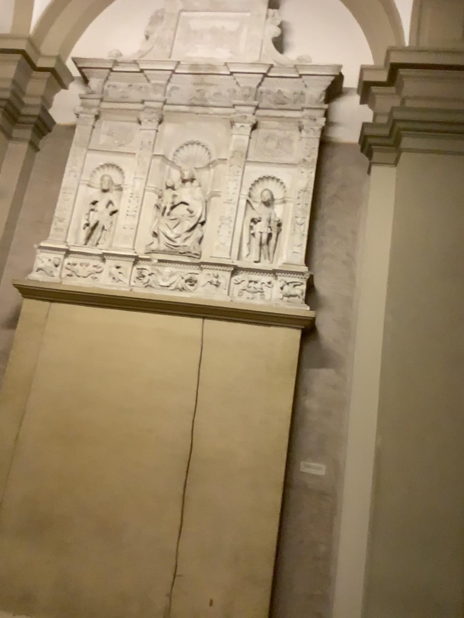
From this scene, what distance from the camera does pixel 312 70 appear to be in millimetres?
4160

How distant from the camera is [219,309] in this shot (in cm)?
371

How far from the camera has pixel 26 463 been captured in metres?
3.62

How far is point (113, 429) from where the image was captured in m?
3.61

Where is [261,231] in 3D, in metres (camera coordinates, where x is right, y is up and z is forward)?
(0.22, 0.59, 3.99)

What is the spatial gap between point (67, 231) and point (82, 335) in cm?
90

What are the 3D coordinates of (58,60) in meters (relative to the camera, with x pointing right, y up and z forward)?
(-1.53, 2.16, 4.48)

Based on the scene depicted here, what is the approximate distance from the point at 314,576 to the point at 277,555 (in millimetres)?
275

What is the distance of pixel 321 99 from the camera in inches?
164

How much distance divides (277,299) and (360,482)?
1.37 meters

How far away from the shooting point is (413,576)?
303 centimetres

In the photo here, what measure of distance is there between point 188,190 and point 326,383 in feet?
6.19

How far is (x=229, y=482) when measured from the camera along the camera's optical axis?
11.2 feet

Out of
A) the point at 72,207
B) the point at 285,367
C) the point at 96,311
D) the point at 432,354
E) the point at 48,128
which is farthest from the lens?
the point at 48,128

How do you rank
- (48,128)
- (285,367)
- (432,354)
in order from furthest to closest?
(48,128), (285,367), (432,354)

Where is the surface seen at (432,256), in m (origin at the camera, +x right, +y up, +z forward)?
(1.36, 0.35, 3.48)

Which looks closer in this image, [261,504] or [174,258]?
[261,504]

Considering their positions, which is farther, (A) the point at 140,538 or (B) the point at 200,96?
(B) the point at 200,96

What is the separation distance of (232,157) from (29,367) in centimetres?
229

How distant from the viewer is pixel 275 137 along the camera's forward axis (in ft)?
13.7

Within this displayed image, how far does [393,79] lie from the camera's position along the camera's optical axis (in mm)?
3951

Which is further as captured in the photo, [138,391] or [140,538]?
[138,391]

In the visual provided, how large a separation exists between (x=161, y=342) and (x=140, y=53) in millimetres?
2581
